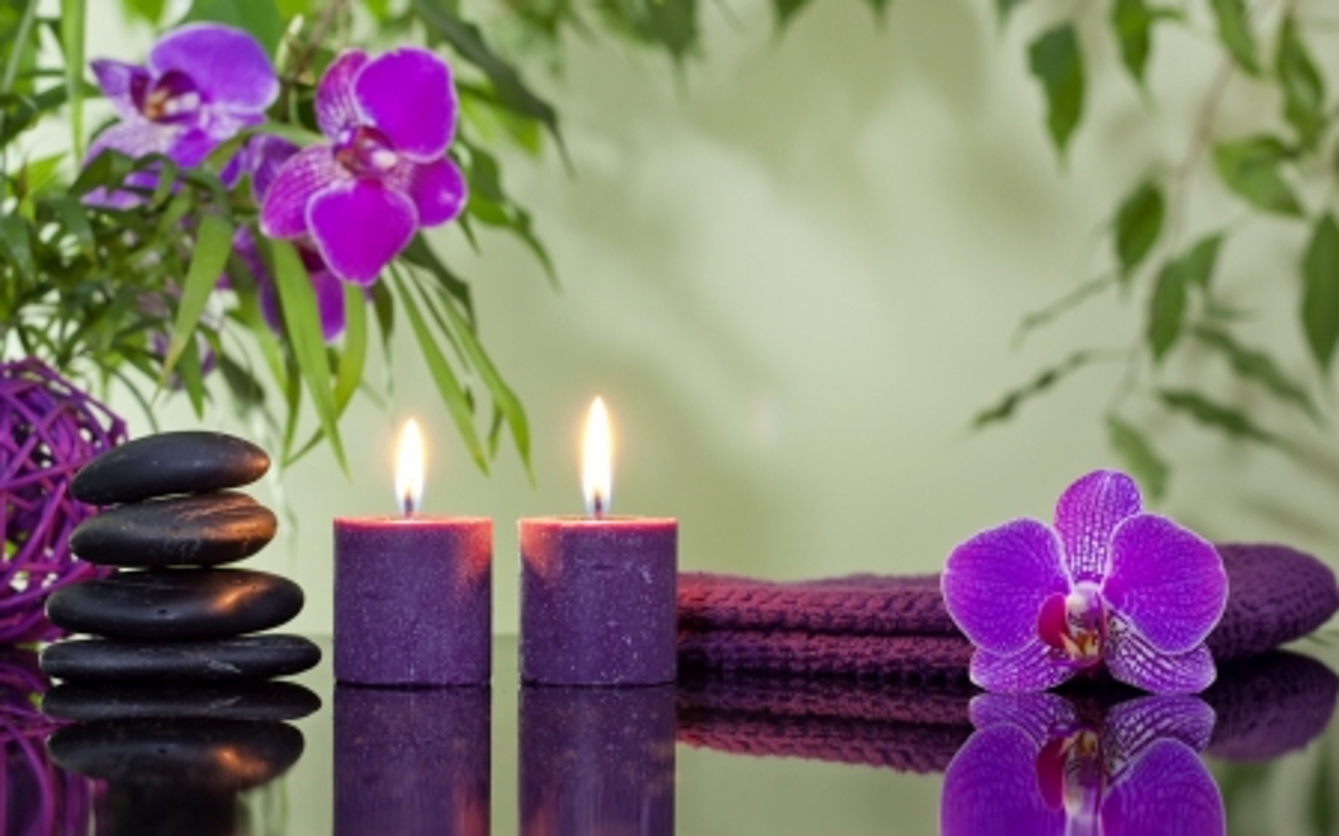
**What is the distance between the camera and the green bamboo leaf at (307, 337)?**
I'd say 103 cm.

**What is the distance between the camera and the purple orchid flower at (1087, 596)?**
I'd say 87 cm.

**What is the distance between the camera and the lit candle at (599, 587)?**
I'd say 88 cm.

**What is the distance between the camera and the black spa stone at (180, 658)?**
I'd say 88 cm.

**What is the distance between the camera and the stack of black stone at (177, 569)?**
I'd say 89 cm.

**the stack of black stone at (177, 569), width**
Around 7 cm, I'd say.

